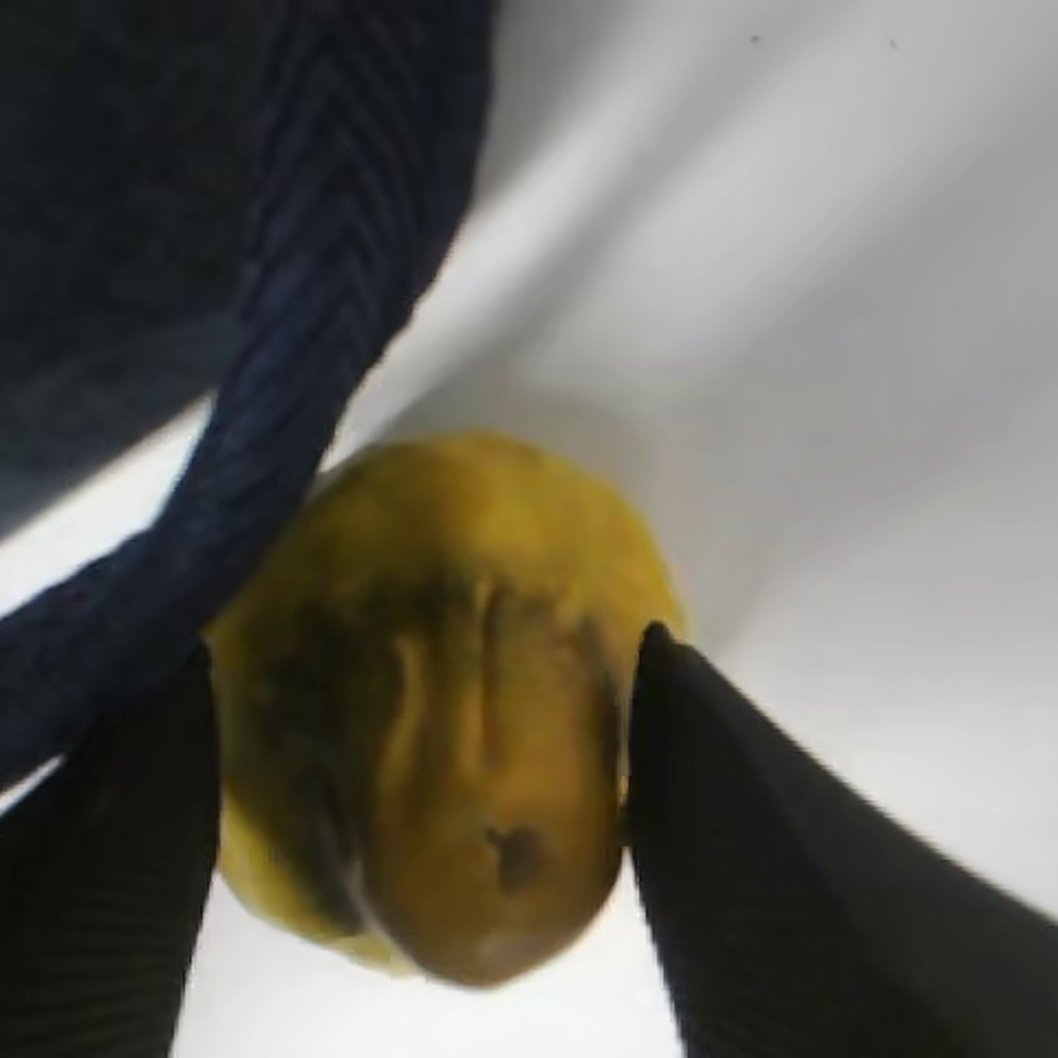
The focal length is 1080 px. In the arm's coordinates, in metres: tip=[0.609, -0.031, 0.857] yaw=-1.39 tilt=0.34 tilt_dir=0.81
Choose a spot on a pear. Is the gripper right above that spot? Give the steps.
Pear: at (428, 708)
Going straight down, the gripper lands at: (420, 715)
Gap right in the image ≈ 0.003 m
Gap up in the image ≈ 0.005 m
Image right, in the arm's axes = (cos(yaw), sin(yaw)) = (cos(-1.39), sin(-1.39)) = (0.180, -0.984)
Image up, in the arm's axes = (-sin(yaw), cos(yaw)) = (0.984, 0.180)
Move = gap right · image right + gap up · image up = 0.003 · (0.180, -0.984) + 0.005 · (0.984, 0.180) = (0.005, -0.002) m
New position = tip + move = (0.609, -0.031) + (0.005, -0.002) = (0.614, -0.033) m
Length of the move = √(0.005² + (-0.002)²) = 0.005 m
Lined up (within 0.02 m)? 0.005 < 0.02, so yes
